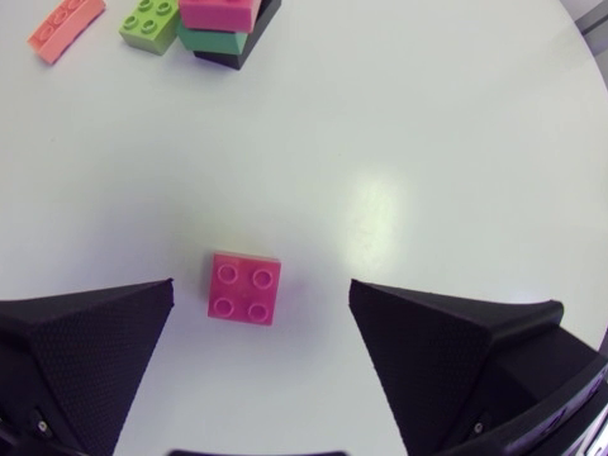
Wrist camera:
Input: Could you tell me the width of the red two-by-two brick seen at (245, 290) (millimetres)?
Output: About 31 millimeters.
